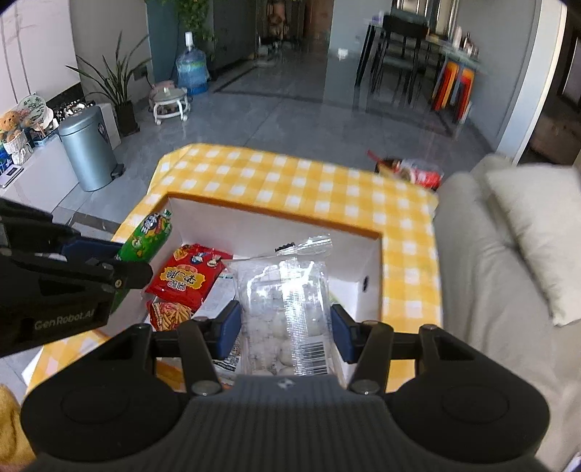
[request] Who is nearer to the camera, the metal bin seen at [89, 149] or the red snack bag seen at [185, 278]?
[reply] The red snack bag.
[request] How far away does pixel [192, 284] sit from the point where this was shot in cm? Round it.
[reply] 35 cm.
[request] Depth check: is pixel [387, 108] in front of pixel [116, 351] from the camera's point of view?
[reply] No.
[request] Is pixel [263, 180] less than 70 cm from the camera?
[reply] Yes.
[request] Camera distance of pixel [211, 25] in cm? Round it.
[reply] 182 cm.
